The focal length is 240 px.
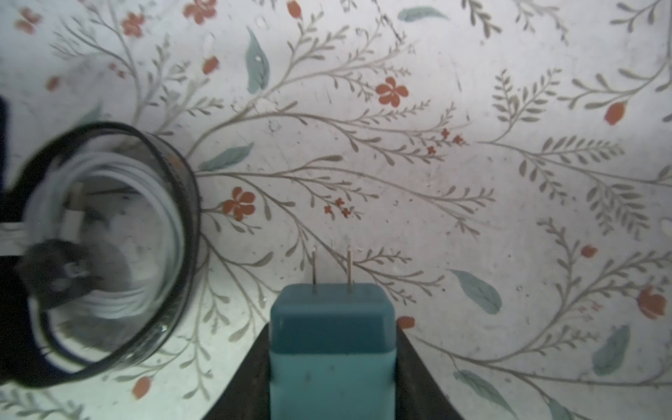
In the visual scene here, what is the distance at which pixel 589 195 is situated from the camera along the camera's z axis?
0.108 m

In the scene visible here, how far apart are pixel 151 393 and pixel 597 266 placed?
0.696 ft

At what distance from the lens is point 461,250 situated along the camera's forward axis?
108 mm

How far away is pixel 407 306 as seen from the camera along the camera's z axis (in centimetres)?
10.8

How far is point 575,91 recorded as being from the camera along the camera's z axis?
111 millimetres

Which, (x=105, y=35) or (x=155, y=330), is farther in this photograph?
(x=105, y=35)

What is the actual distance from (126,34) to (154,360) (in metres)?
0.153

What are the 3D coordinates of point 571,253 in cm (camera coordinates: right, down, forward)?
(10.9, 2.0, 10.7)

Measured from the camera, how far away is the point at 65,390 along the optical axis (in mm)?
111

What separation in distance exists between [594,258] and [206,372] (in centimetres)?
18.4

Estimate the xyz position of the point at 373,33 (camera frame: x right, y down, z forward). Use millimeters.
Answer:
(20, -80, 116)

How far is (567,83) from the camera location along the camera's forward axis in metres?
0.112

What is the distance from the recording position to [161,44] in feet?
0.393

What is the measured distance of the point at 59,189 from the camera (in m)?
0.112

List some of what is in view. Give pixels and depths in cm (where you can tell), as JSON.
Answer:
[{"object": "plug adapter", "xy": [332, 345]}, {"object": "tabletop", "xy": [472, 181], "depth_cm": 11.0}, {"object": "cable", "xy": [105, 162]}]
